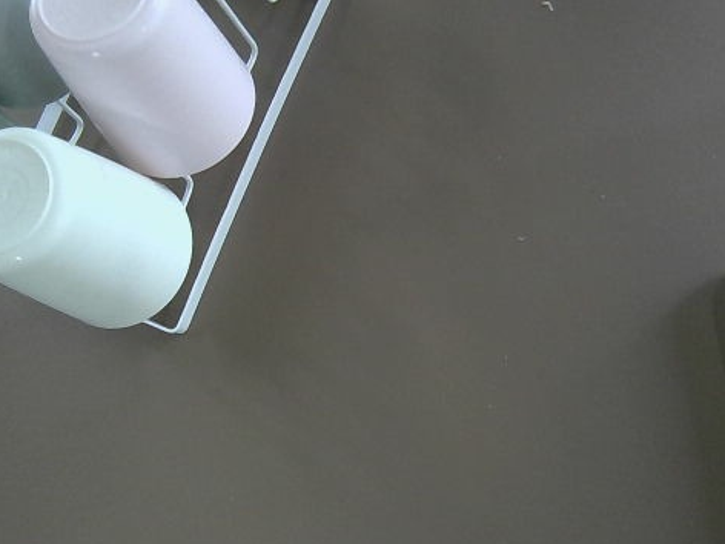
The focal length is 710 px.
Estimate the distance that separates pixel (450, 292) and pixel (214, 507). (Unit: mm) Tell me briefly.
About 182 millimetres, straight-line.

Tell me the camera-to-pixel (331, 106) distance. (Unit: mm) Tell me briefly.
Somewhere near 430 millimetres.

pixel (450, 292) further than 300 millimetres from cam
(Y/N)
Y.

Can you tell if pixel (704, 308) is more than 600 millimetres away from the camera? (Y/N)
N.

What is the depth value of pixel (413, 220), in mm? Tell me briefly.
Looks like 414 millimetres.

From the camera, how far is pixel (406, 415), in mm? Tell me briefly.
Maybe 399 millimetres.

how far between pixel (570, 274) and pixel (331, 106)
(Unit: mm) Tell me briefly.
Approximately 171 millimetres.

